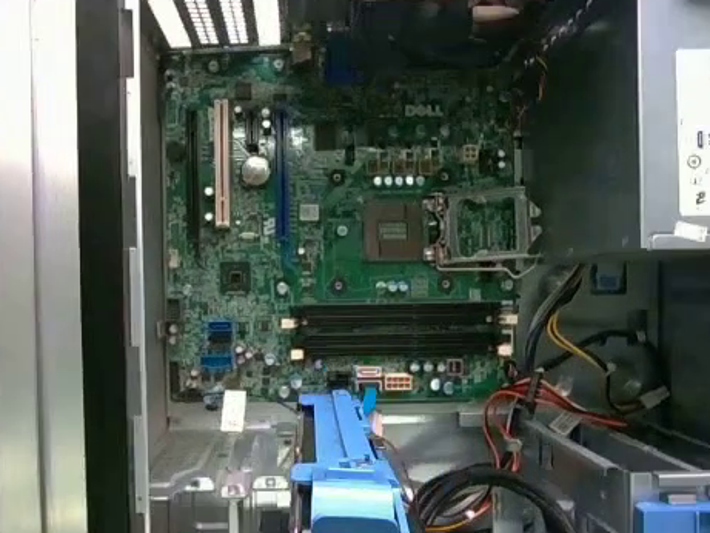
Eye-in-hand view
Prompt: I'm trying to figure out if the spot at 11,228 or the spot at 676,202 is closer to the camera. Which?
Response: spot at 676,202

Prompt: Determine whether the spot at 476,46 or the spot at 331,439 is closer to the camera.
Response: spot at 331,439

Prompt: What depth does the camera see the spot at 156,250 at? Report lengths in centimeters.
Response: 40.5

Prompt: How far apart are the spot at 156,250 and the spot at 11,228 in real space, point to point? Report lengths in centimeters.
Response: 11.6

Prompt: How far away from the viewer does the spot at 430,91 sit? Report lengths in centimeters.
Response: 43.8

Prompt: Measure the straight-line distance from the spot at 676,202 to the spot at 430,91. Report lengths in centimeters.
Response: 19.2

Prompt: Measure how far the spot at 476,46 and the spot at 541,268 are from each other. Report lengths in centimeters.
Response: 16.7

